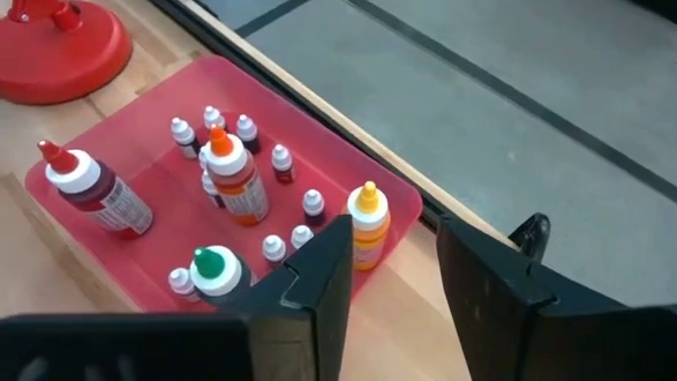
> Does dragging the pink tray at (x=129, y=140) rightward take it away from the middle of the image?
no
> Ignoring the half of the frame that the part of the pink tray at (x=129, y=140) is missing from, which half remains to look at, left or right?
left
> If you stood in front of the camera, facing it, which way, right or left, would you turn your head to look straight at the orange-capped bottle at (x=232, y=165)?
right
